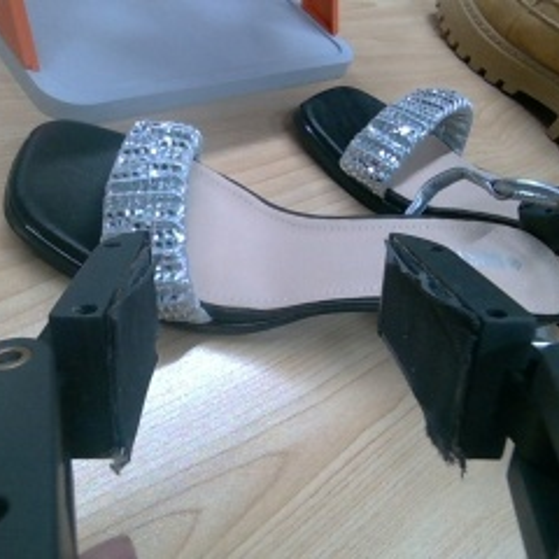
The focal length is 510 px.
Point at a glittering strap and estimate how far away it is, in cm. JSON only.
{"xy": [159, 147], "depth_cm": 19.6}
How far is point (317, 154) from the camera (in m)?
0.29
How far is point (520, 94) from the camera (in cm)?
44.6
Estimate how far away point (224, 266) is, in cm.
20.9
